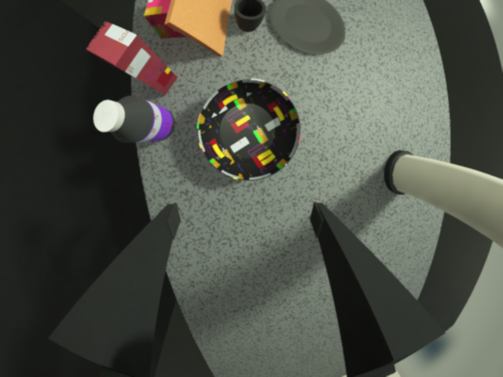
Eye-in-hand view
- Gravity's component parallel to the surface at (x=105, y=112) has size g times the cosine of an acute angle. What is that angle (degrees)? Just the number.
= 90
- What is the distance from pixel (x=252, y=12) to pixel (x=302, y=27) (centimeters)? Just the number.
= 9
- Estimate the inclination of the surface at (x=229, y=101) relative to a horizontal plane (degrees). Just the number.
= 49
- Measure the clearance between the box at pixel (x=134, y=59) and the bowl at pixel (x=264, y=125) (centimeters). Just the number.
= 8
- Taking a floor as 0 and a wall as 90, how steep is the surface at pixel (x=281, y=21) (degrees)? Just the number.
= 18
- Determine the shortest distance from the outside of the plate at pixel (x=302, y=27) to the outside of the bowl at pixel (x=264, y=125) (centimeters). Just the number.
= 10
